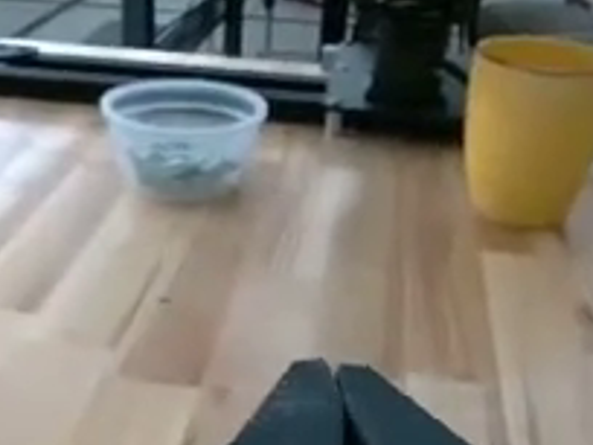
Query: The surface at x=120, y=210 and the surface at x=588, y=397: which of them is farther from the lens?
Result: the surface at x=120, y=210
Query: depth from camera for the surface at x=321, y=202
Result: around 605 millimeters
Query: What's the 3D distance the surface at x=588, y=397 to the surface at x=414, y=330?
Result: around 88 millimeters
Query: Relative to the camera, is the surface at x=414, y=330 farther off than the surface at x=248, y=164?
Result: nope
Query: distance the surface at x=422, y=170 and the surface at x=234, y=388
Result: around 308 millimeters
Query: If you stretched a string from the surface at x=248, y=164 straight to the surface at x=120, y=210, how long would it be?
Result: around 119 millimeters
